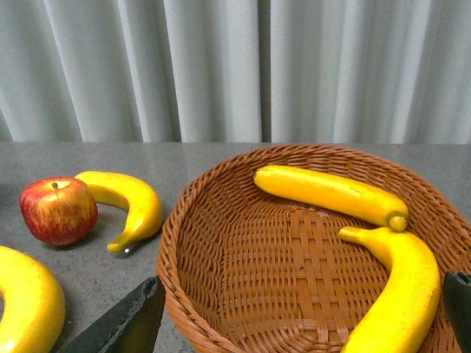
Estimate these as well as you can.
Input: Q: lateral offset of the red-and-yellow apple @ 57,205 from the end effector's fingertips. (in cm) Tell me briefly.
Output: The left/right gap between the gripper fingers and the red-and-yellow apple @ 57,205 measures 21.6 cm left.
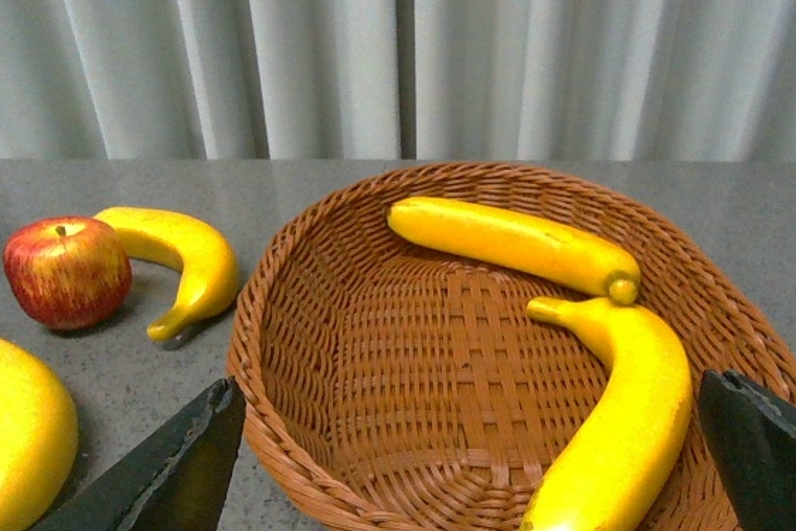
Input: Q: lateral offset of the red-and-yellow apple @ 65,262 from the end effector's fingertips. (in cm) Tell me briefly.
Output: The left/right gap between the gripper fingers and the red-and-yellow apple @ 65,262 measures 21.7 cm left.
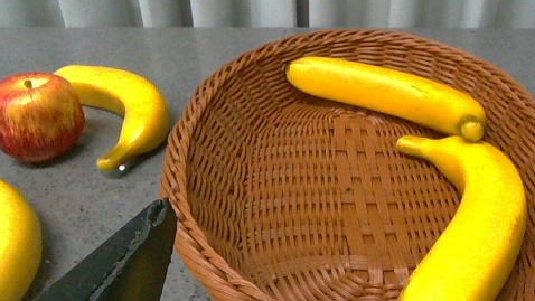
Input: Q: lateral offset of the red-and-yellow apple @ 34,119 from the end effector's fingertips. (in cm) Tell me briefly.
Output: The left/right gap between the gripper fingers and the red-and-yellow apple @ 34,119 measures 21.8 cm left.
